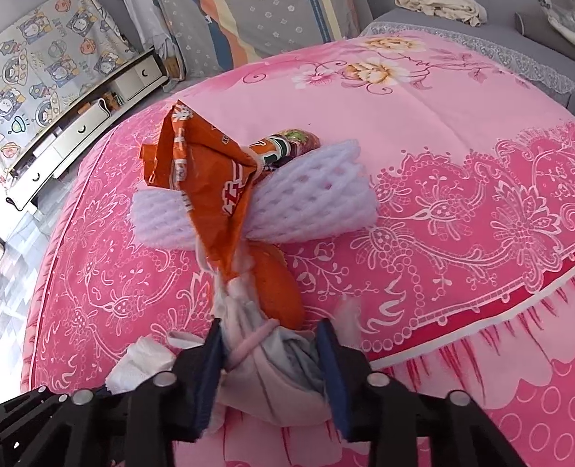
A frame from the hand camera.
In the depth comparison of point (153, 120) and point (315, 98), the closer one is point (315, 98).
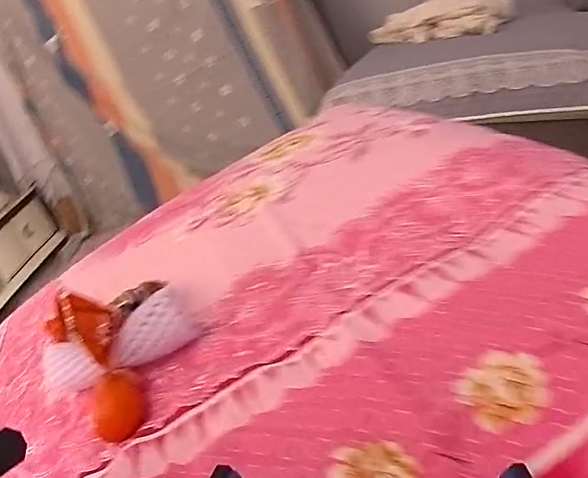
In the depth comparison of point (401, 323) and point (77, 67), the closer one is point (401, 323).
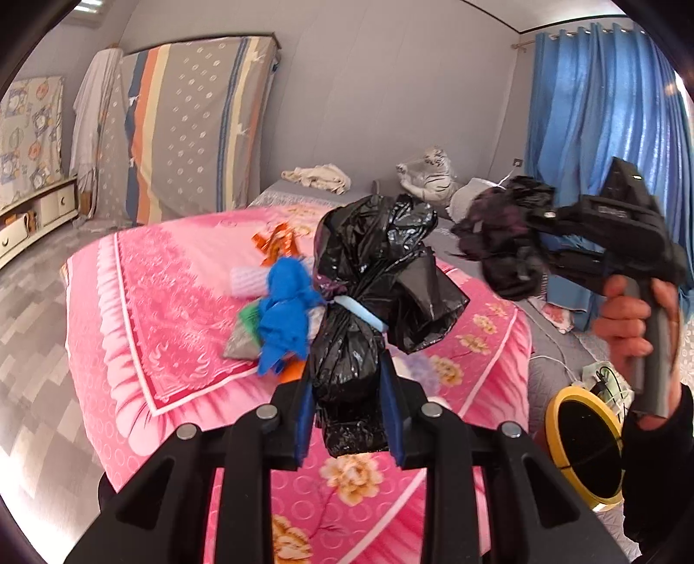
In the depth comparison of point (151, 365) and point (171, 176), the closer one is point (151, 365).
